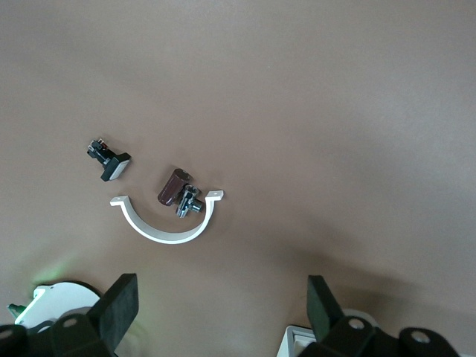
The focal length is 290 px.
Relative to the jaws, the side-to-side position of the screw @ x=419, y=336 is 0.069m to the right.
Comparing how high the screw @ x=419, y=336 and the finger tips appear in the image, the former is lower.
